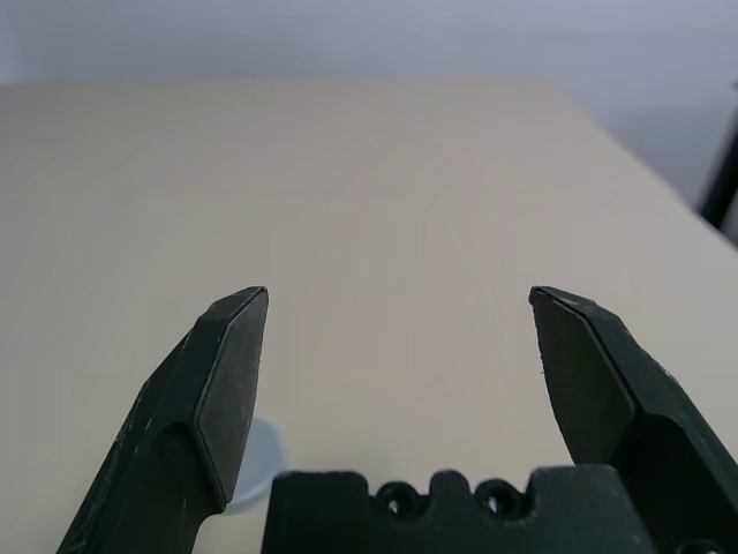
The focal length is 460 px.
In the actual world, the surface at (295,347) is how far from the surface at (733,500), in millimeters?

Around 247 mm.

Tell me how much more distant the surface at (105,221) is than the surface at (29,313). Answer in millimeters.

Depth difference is 111 mm.

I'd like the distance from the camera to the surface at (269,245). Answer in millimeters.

I'd estimate 389 mm.

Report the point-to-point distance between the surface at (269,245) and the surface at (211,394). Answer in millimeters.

Somewhere around 310 mm.

